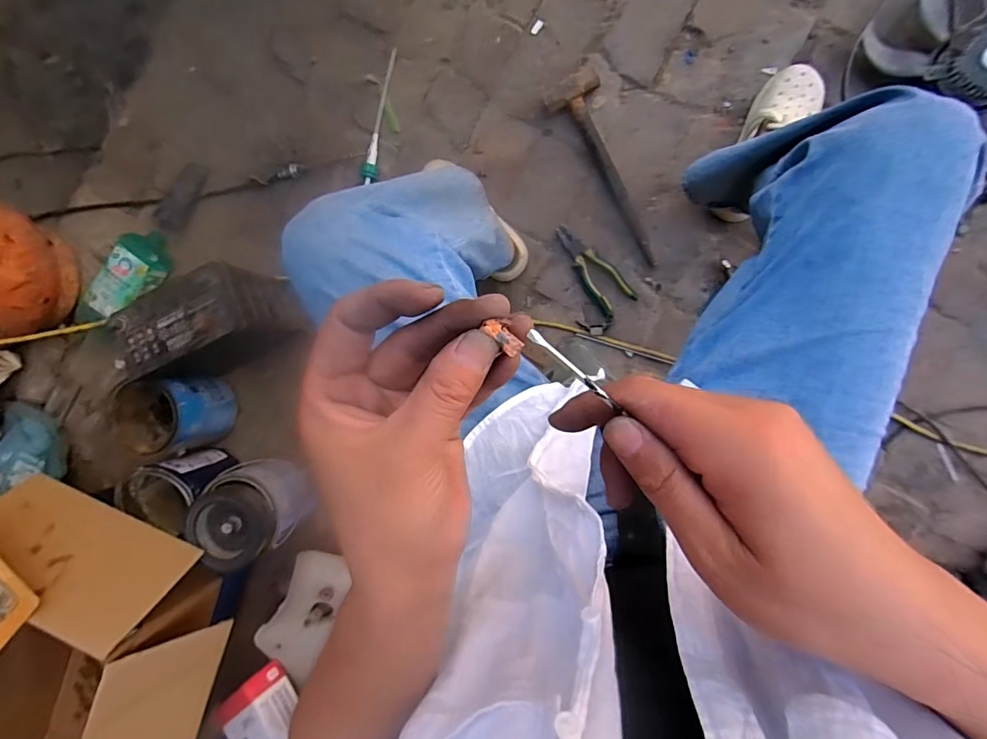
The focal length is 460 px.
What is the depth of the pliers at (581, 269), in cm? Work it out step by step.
Edges: (556, 229), (614, 315)
Real span parallel to the image plane ≈ 19.1 cm
Span in pixels = √((614 - 556)² + (315 - 229)²) = 104 px
Distance = focal length × real span / span in pixels = 460 × 19.1 / 104 = 84.5 cm
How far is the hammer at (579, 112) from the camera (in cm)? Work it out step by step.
Edges: (587, 65), (649, 267)
Real span parallel to the image plane ≈ 37.9 cm
Span in pixels = √((649 - 587)² + (267 - 65)²) = 211 px
Distance = focal length × real span / span in pixels = 460 × 37.9 / 211 = 82.6 cm
